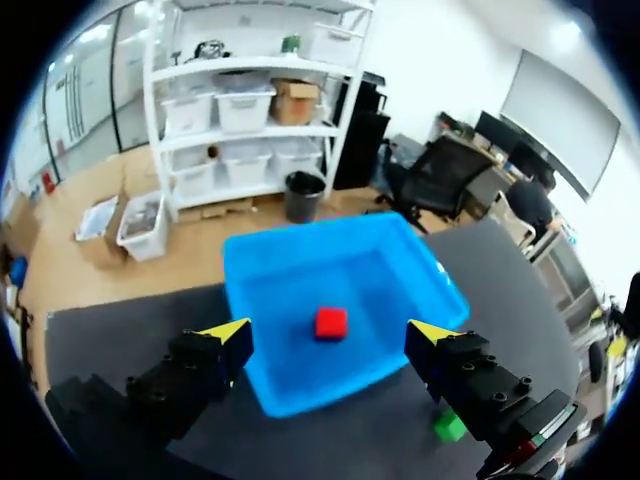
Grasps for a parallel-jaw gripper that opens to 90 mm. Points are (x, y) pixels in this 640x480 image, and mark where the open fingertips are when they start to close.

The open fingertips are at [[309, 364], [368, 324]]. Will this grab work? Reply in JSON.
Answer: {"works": false, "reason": "slips"}

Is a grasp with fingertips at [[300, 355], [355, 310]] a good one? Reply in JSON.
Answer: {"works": true}

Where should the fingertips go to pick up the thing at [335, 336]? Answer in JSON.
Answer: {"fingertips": [[302, 326], [350, 328]]}

